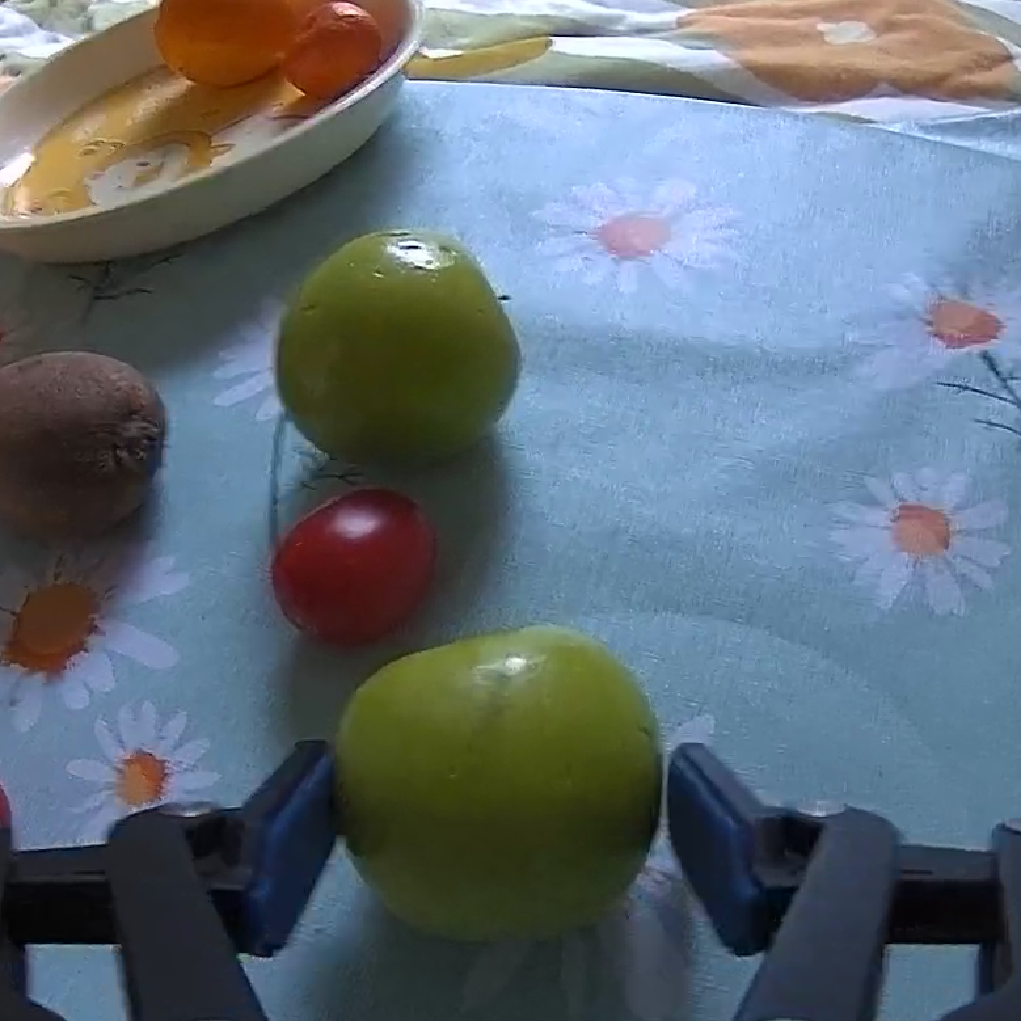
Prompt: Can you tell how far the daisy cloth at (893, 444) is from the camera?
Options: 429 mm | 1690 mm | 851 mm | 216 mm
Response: 216 mm

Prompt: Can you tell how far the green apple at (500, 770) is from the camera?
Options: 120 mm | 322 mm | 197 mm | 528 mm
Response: 120 mm

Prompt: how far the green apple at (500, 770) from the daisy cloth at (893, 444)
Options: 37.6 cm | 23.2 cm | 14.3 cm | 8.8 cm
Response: 14.3 cm

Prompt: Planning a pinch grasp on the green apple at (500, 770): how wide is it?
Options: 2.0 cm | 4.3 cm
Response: 4.3 cm

